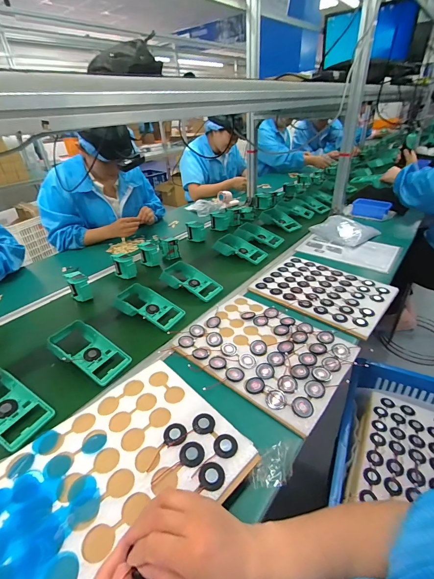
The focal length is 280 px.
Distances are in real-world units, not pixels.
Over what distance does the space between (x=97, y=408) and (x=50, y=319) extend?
483 mm

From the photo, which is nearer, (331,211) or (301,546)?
(301,546)

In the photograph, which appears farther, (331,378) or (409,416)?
(409,416)

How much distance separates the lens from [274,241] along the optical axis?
3.644 ft

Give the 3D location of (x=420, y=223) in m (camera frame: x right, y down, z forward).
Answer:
(0.930, -0.301, 1.293)

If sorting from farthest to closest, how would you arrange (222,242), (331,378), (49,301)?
(222,242) > (49,301) > (331,378)

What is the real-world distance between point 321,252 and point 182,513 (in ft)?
3.008

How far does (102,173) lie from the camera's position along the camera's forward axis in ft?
3.636

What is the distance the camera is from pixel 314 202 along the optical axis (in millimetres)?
1433

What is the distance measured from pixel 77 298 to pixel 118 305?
0.584 ft

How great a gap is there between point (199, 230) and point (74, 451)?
899mm

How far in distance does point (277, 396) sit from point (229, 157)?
1.825 m

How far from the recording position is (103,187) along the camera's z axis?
3.901 feet

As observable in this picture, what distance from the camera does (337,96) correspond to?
3.301 ft

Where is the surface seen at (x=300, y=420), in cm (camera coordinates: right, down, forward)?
(13.7, 21.5, 46.4)

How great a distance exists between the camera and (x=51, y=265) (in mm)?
1105

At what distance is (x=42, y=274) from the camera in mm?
1037

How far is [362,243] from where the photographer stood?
1.032 m

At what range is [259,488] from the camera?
391 millimetres

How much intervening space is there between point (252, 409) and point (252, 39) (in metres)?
1.481

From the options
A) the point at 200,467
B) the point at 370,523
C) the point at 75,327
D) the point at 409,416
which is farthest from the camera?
the point at 409,416

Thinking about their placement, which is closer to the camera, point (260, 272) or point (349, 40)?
point (260, 272)

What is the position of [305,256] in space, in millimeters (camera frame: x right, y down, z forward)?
(316, -118, 1006)
